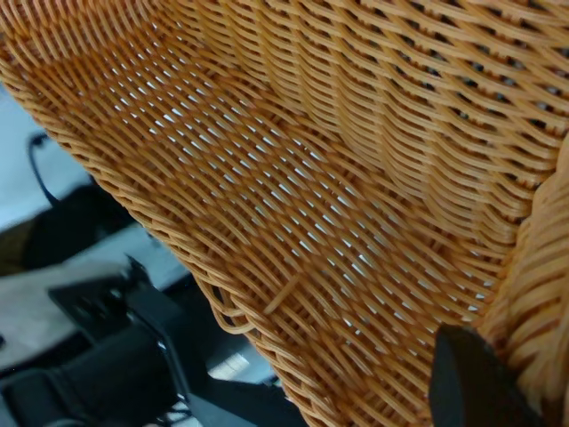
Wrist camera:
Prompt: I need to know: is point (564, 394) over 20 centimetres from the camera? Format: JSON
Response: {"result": false}

